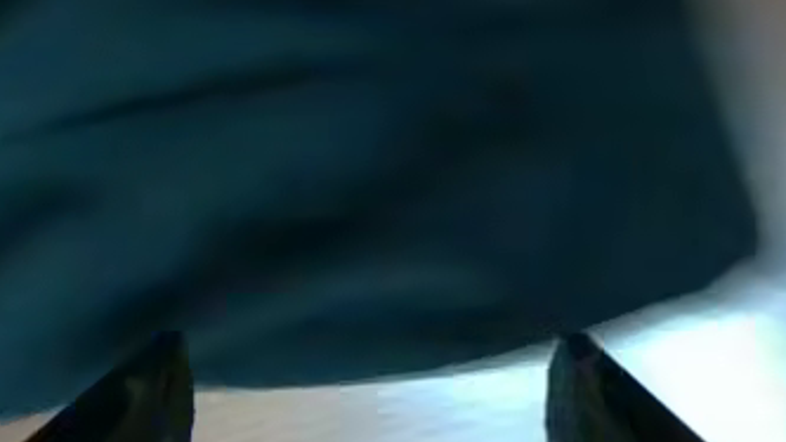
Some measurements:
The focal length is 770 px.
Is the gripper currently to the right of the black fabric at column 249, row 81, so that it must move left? Yes
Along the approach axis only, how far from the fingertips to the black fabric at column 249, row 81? About 3.5 inches
